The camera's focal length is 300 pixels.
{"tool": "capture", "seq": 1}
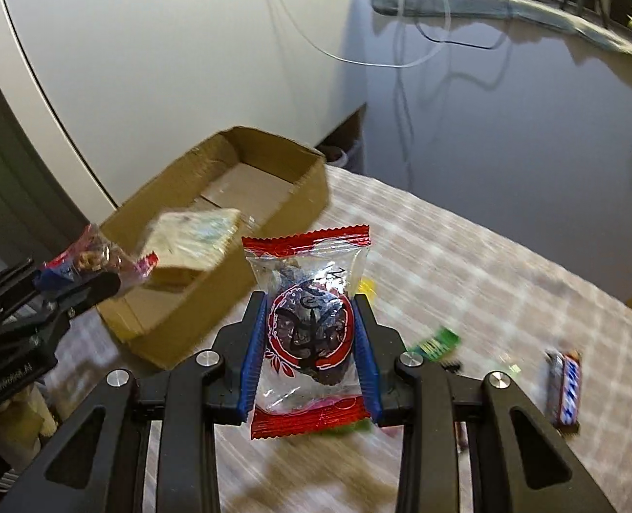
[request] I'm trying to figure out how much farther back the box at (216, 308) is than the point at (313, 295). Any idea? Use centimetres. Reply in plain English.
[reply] 14.3 centimeters more distance.
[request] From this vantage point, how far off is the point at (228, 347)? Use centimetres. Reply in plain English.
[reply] The depth is 8.5 centimeters.
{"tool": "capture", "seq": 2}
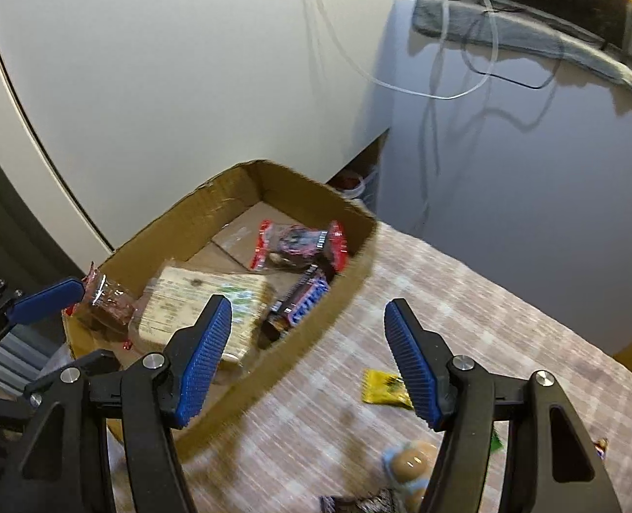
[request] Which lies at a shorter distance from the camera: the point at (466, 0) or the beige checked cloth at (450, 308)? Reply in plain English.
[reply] The beige checked cloth at (450, 308) sits closer.
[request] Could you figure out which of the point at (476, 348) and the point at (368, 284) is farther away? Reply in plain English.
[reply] That's the point at (368, 284).
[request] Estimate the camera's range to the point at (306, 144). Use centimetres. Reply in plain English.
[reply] Maybe 45.8 centimeters.
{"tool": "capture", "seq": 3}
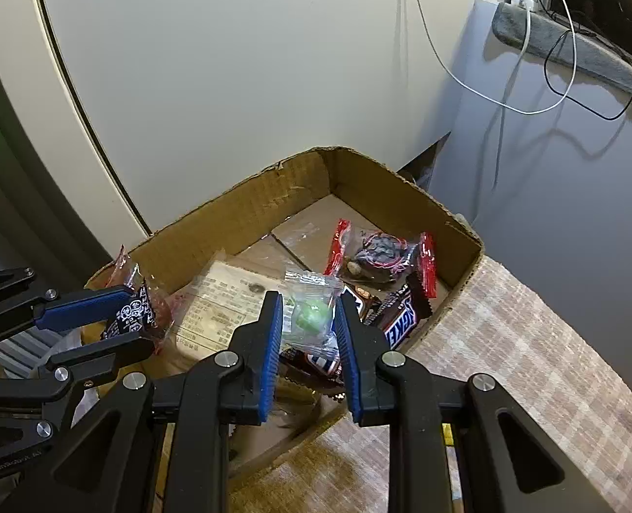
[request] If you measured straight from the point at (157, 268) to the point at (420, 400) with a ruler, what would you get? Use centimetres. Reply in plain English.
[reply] About 21.3 centimeters.
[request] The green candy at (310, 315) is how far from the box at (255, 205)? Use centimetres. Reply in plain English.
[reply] Straight line: 15.0 centimeters.
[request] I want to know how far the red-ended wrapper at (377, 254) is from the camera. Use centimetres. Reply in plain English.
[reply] About 22.1 centimeters from the camera.
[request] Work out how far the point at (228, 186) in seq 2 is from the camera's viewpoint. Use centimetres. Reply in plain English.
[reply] That's 30.6 centimeters.
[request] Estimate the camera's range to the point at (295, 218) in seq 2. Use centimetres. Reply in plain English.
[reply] The point at (295, 218) in seq 2 sits about 32.3 centimeters away.
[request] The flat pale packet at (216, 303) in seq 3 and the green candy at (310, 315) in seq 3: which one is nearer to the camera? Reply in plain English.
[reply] Going with the green candy.
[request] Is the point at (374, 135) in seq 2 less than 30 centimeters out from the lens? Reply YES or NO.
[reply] NO
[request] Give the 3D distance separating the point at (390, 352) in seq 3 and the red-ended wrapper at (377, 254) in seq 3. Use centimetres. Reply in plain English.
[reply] Roughly 14.2 centimeters.
